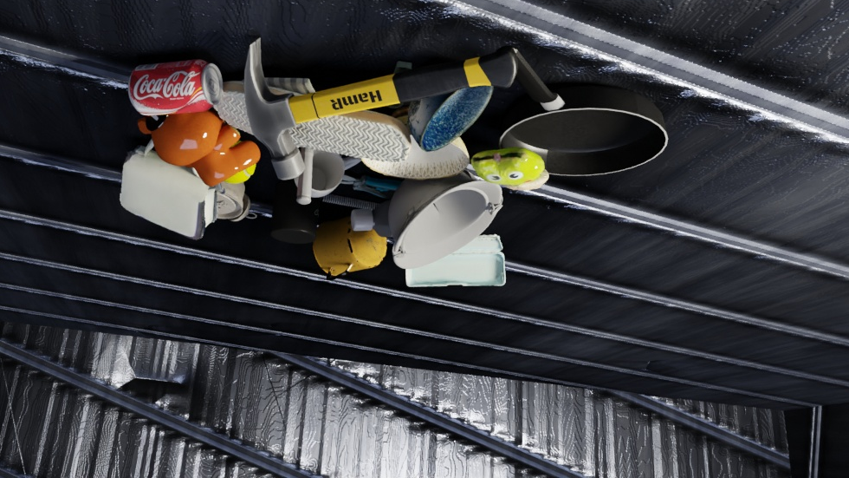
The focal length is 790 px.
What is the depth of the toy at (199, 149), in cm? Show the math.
Edges: (147, 117), (245, 170)
True span ≈ 15.2 cm
Span in the image = √((245 − 147)² + (170 − 117)²) = 111 px
Depth = focal length × true span / span in the image = 790 × 15.2 / 111 = 108.2 cm
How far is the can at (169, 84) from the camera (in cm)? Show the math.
Edges: (128, 93), (223, 83)
True span ≈ 11.8 cm
Span in the image = √((223 − 128)² + (93 − 83)²) = 96 px
Depth = focal length × true span / span in the image = 790 × 11.8 / 96 = 97.1 cm
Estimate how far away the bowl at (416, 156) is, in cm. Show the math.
Edges: (361, 159), (469, 161)
True span ≈ 14.3 cm
Span in the image = √((469 − 361)² + (161 − 159)²) = 108 px
Depth = focal length × true span / span in the image = 790 × 14.3 / 108 = 104.6 cm
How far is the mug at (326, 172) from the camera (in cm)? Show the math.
Edges: (299, 203), (359, 160)
True span ≈ 11.1 cm
Span in the image = √((359 − 299)² + (203 − 160)²) = 74 px
Depth = focal length × true span / span in the image = 790 × 11.1 / 74 = 118.5 cm
